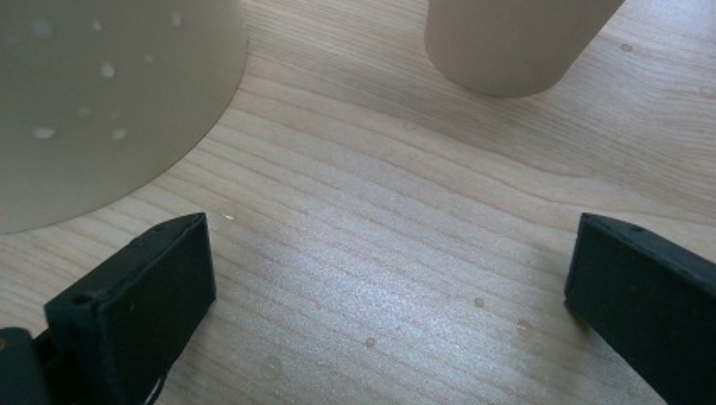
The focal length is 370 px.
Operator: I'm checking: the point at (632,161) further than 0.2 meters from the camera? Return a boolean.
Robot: False
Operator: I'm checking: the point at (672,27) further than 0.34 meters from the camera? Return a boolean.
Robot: False
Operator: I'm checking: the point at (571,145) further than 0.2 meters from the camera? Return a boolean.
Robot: False
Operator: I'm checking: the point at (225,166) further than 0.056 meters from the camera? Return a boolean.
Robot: True
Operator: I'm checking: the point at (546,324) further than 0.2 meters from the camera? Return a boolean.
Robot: False
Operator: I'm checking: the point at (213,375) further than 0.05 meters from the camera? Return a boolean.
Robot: True
